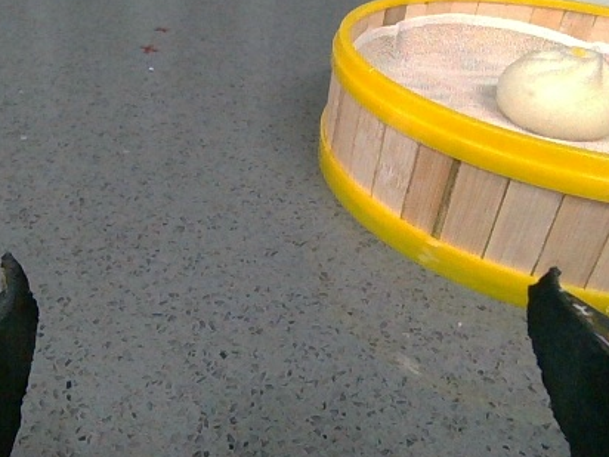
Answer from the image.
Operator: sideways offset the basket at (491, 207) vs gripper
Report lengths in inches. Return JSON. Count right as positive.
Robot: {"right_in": 3.6}
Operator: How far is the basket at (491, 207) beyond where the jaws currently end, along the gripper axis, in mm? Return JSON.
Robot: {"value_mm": 106}
